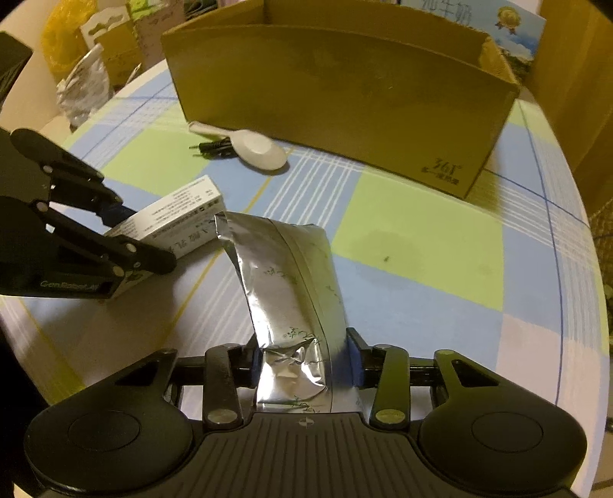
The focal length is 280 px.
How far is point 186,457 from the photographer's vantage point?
1.69 inches

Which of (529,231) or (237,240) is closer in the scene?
(237,240)

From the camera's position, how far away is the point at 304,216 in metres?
0.231

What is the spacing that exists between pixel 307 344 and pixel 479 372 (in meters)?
0.060

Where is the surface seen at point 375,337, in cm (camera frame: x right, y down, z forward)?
(4.5, 4.7, 17.9)

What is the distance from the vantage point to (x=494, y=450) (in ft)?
0.129

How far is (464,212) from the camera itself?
235 millimetres

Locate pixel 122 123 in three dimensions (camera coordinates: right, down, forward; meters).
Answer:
(-0.277, -0.213, 0.329)

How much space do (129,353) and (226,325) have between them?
7.7cm

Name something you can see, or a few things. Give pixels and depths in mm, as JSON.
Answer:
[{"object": "crumpled silver foil pouch", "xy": [290, 276], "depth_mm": 118}, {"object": "round table", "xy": [421, 245], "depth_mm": 216}, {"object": "open cardboard box", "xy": [345, 95], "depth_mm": 207}]

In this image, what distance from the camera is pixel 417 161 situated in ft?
0.763

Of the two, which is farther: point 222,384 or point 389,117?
point 389,117

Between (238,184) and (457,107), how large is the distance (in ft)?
0.650

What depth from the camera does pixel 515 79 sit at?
136 mm

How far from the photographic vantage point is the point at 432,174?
0.236 m

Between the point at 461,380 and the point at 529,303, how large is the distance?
181 millimetres

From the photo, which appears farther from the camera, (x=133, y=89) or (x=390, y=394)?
(x=133, y=89)

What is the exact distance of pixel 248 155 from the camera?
248 mm
